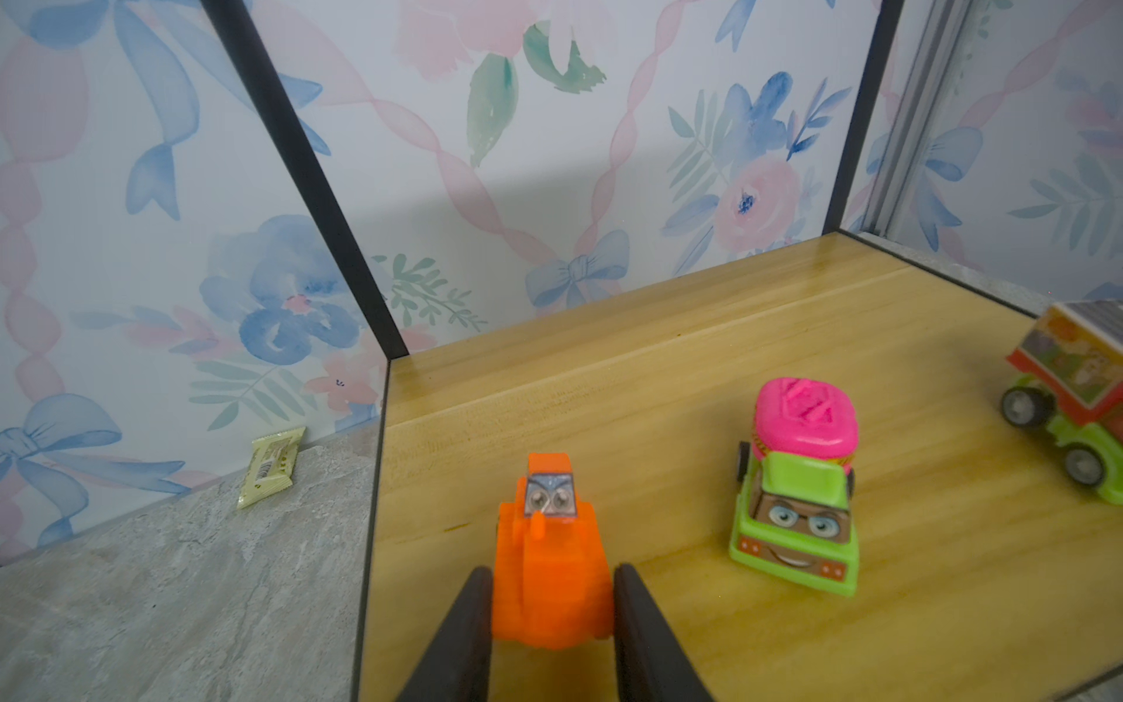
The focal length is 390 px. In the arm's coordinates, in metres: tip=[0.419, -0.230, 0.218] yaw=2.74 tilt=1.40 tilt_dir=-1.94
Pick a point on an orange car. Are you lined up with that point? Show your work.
Orange car: pixel (550, 578)
Spot straight below the gripper: (549, 587)
Error right in the picture: about 0.002 m
Error up in the picture: about -0.006 m, after correcting for the viewing angle (in raw pixels, the point is above the landing spot)
Picture right, in the arm's axes = (cos(yaw), sin(yaw)) = (cos(2.74), sin(2.74)) = (-0.920, 0.391)
Picture up, in the arm's axes = (-sin(yaw), cos(yaw)) = (-0.391, -0.920)
Move = error right * picture right + error up * picture up = 0.002 * (-0.920, 0.391) + (-0.006) * (-0.391, -0.920) = (0.001, 0.006) m
Goal = tip + move = (0.419, -0.230) + (0.001, 0.006) = (0.420, -0.224) m
Length of the move = sqrt(0.001^2 + 0.006^2) = 0.006 m
Lined up (within 0.02 m)? 0.006 < 0.02, so yes
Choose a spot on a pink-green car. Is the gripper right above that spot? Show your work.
Pink-green car: pixel (796, 486)
Spot straight below the gripper: (549, 587)
Error right in the picture: about 0.065 m
Error up in the picture: about 0.017 m
Picture right, in the arm's axes = (cos(yaw), sin(yaw)) = (cos(2.74), sin(2.74)) = (-0.920, 0.391)
Picture up, in the arm's axes = (-sin(yaw), cos(yaw)) = (-0.391, -0.920)
Move = error right * picture right + error up * picture up = 0.065 * (-0.920, 0.391) + 0.017 * (-0.391, -0.920) = (-0.066, 0.010) m
Goal = tip + move = (0.419, -0.230) + (-0.066, 0.010) = (0.353, -0.220) m
Length of the move = sqrt((-0.066)^2 + 0.010^2) = 0.067 m
Lined up (within 0.02 m)? 0.067 >= 0.02, so no
